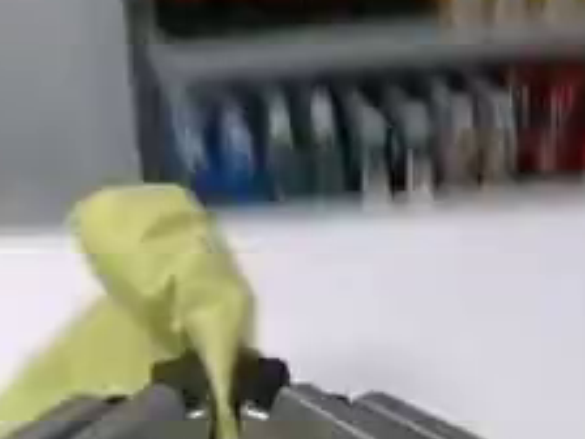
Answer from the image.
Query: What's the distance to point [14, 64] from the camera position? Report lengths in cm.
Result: Approximately 185.0 cm.
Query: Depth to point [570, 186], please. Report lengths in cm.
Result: Approximately 150.9 cm.
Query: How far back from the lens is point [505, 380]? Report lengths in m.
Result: Approximately 0.497 m.
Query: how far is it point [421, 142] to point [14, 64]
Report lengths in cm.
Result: Approximately 94.7 cm.
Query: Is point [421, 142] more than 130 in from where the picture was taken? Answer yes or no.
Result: No.
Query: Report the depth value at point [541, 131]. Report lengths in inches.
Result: Approximately 57.5 in.
